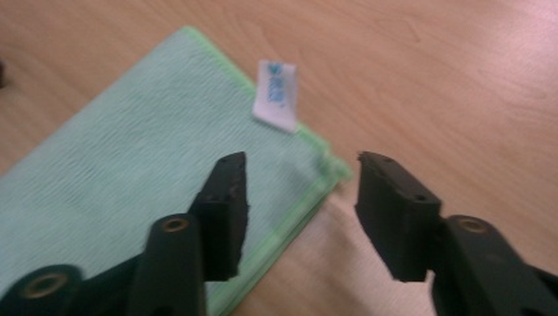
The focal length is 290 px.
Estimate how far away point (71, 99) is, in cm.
16.7
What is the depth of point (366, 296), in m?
0.118
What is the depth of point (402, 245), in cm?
7.3
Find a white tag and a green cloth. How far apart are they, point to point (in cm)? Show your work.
White tag: pixel (274, 111), depth ≈ 15.3 cm
Green cloth: pixel (115, 174), depth ≈ 14.5 cm
Gap across the image ≈ 8.8 cm
Depth gap = 15.3 - 14.5 = 0.8 cm
Straight-line distance = √(gap across the image² + depth gap²) = √(8.8² + 0.8²) = 8.8 cm
